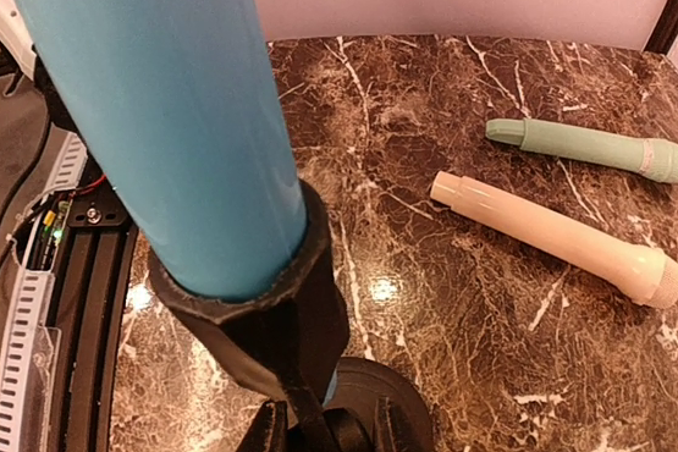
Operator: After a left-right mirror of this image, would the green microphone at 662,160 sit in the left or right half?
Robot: Left.
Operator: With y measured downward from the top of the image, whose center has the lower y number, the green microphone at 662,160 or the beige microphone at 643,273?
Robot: The green microphone.
